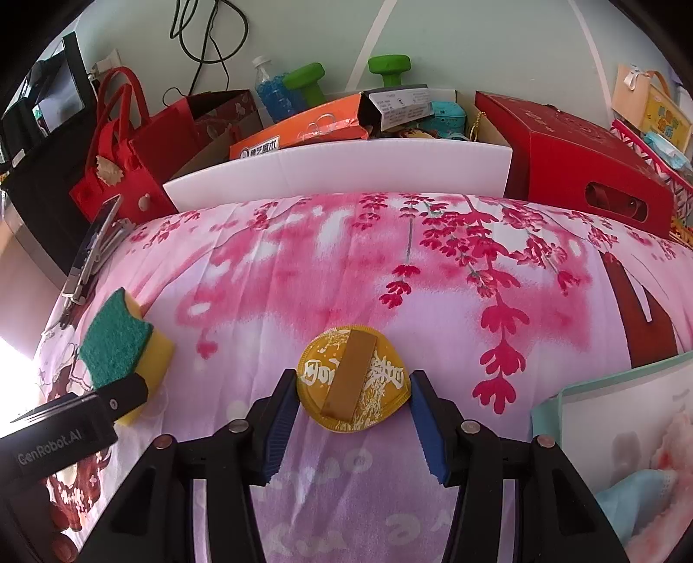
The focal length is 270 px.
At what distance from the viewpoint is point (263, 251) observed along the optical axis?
19.0 centimetres

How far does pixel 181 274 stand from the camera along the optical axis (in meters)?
0.196

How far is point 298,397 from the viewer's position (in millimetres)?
114

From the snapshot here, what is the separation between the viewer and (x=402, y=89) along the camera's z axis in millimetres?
216

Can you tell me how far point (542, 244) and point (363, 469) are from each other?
18.9 centimetres

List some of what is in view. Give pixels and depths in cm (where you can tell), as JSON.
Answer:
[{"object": "white tray wall", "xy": [338, 167], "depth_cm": 22.6}, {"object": "orange box", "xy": [299, 130], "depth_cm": 22.4}, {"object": "tan strap", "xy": [353, 379], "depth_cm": 11.1}, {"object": "red box", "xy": [576, 160]}, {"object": "teal box", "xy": [615, 455]}]

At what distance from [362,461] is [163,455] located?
0.273 feet

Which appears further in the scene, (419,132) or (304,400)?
(419,132)

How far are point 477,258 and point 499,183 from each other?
4.46 inches

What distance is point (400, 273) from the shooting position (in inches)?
6.34

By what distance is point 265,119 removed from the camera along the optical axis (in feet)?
1.457

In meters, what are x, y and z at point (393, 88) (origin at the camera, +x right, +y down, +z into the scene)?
(0.044, -0.226, 0.206)

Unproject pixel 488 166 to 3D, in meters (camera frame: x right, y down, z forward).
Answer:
(0.125, -0.127, 0.196)

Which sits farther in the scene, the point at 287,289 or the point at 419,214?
the point at 419,214

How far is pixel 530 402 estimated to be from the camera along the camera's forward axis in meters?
0.105

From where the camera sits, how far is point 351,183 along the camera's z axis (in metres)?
0.235

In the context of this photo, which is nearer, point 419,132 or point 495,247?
point 495,247

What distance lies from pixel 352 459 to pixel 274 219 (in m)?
0.190
